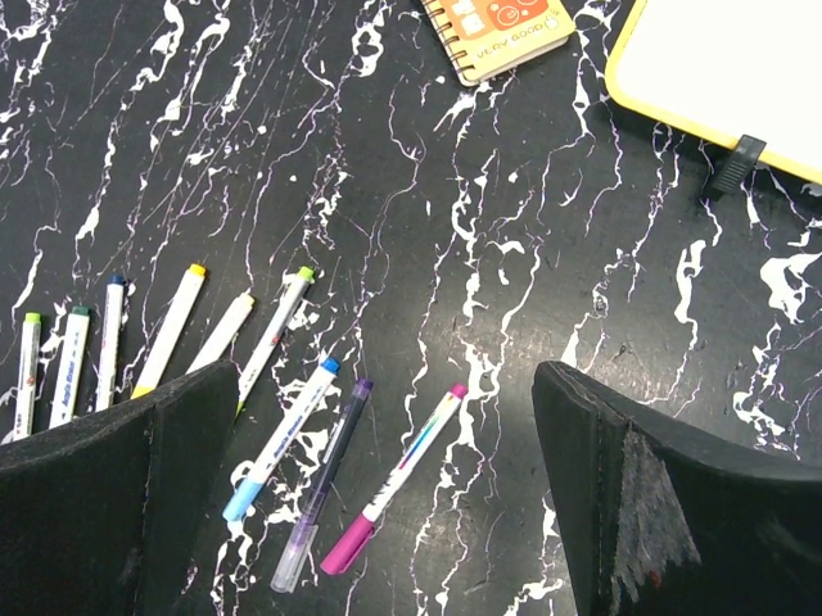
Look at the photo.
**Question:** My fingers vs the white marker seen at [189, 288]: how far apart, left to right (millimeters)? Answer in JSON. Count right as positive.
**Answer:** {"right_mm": -145}

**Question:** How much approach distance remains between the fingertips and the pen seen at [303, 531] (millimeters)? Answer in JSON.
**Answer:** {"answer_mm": 14}

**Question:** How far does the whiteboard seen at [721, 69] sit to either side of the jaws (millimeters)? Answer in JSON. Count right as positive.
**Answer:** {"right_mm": 181}

